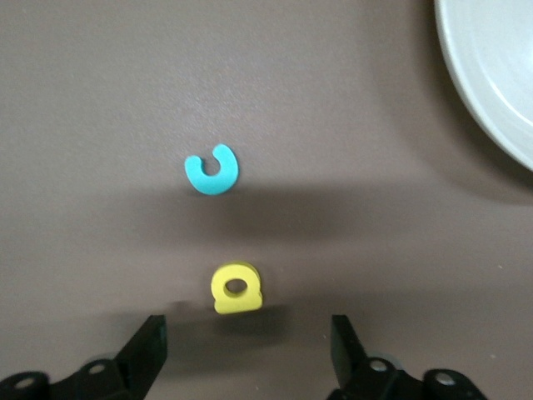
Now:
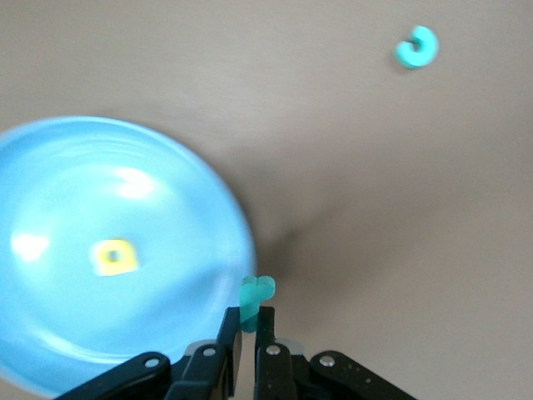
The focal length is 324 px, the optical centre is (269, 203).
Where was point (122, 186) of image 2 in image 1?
out of view
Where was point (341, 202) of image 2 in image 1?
[54, 328]
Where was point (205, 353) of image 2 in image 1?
on the gripper
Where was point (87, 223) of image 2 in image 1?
out of view
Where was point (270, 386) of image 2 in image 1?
on the gripper
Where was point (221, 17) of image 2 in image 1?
out of view
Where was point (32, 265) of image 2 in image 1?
out of view
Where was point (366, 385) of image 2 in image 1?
on the gripper
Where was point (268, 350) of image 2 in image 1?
on the gripper
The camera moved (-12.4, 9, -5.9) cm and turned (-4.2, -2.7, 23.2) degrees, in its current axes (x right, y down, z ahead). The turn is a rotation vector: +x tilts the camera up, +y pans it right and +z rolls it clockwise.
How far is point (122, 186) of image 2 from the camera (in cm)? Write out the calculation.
Match in image 1: out of view, so can't triangulate
Estimated depth ≈ 21.3 cm
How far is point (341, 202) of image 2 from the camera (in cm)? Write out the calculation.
Match in image 1: (54, 328)
Lens distortion: small
Corrected for the turn = (54, 328) rotated by (4.2, 2.7, -23.2) degrees = (139, 366)
Parallax in x = 139 − 341 = -202 px
Pixels from centre = 139 − 269 = -130 px
Depth = (focal length × move right − pixels from centre × move ahead) ÷ parallax = (324 × (-12.4) − (-130) × (-5.9)) ÷ (-202) = (-4017.6 − 767) ÷ (-202) = -4784.6 ÷ (-202) = 23.7 cm
